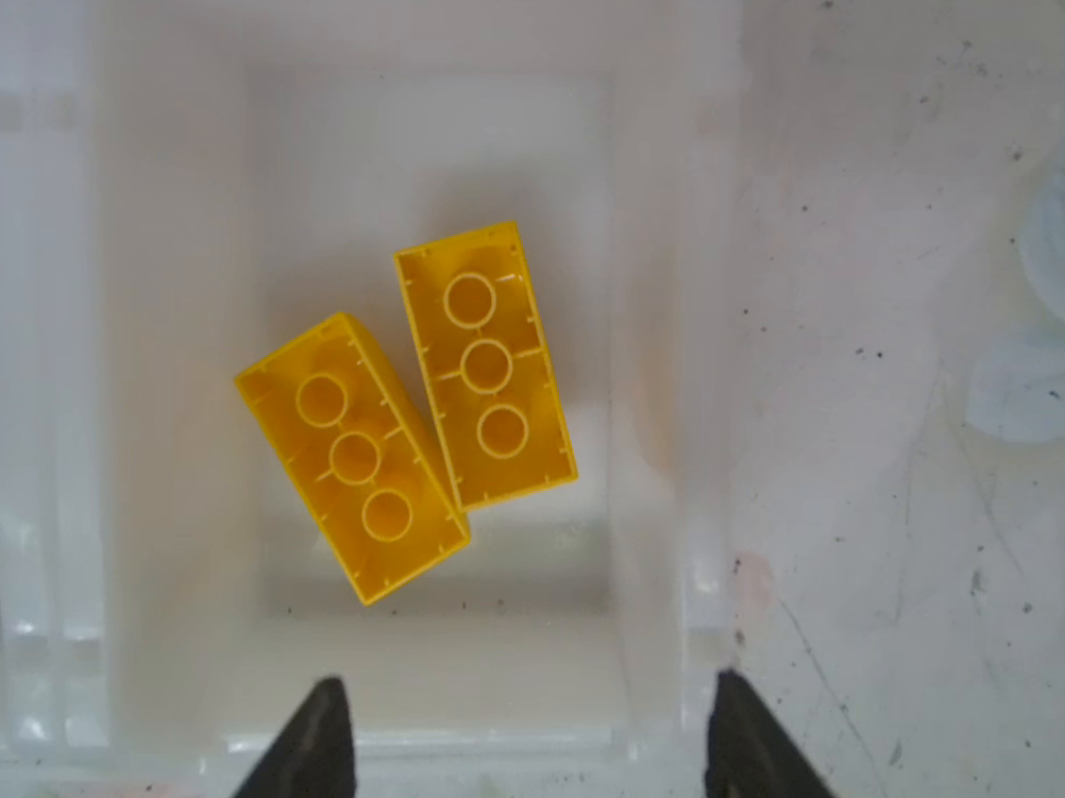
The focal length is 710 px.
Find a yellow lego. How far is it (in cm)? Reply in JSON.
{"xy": [325, 395], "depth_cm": 17.9}
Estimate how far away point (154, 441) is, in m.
0.139
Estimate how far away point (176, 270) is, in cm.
14.7
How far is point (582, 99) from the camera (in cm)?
19.8
